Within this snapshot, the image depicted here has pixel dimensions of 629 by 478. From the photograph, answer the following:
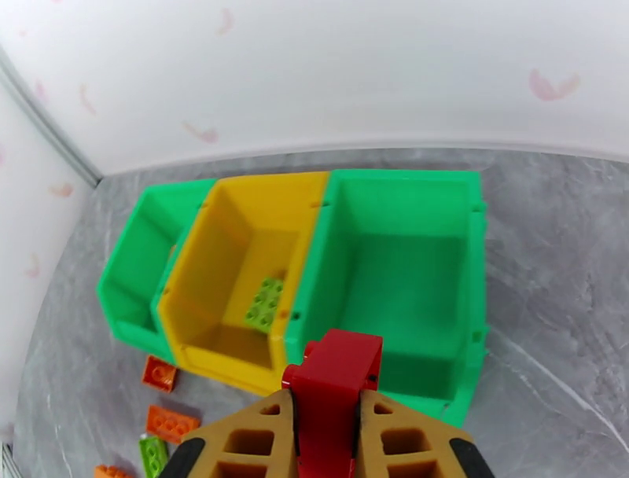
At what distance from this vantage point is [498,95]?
29.5cm

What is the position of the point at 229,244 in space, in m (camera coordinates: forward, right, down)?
(0.321, -0.093, 0.003)

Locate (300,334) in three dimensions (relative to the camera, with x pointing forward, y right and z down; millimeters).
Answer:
(200, -14, 58)

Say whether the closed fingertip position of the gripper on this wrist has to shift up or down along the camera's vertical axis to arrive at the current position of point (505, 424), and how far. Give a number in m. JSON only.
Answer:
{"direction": "down", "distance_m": 0.090}

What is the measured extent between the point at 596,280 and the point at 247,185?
1.115ft

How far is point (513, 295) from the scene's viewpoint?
9.51 inches

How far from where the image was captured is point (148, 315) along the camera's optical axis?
0.351 meters

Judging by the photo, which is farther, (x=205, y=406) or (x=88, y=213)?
(x=88, y=213)

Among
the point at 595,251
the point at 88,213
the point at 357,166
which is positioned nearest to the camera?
the point at 595,251

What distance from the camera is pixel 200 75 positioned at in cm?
37.1

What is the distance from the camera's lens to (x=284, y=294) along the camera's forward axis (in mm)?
218

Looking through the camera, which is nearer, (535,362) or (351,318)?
(535,362)

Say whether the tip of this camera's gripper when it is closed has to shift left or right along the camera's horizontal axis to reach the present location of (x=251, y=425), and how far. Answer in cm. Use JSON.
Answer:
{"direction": "left", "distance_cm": 1.9}

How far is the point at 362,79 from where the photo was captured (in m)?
0.333

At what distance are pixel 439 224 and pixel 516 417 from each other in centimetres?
17.7

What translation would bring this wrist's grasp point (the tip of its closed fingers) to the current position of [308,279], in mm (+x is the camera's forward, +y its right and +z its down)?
(128, -12, -23)

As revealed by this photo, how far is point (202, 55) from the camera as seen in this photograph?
1.126 feet

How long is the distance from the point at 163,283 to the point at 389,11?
0.328m

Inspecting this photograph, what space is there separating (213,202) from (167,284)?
0.290 ft

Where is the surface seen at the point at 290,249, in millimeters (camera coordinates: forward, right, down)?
(333, -32, 9)

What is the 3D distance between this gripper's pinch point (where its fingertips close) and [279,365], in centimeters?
12.9

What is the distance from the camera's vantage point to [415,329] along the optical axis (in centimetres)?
25.5

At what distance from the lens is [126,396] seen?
0.985 ft

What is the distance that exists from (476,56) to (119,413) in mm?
560

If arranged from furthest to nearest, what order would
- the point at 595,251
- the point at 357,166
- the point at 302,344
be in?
1. the point at 357,166
2. the point at 595,251
3. the point at 302,344

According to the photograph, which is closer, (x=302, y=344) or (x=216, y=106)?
(x=302, y=344)

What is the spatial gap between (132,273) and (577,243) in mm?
474
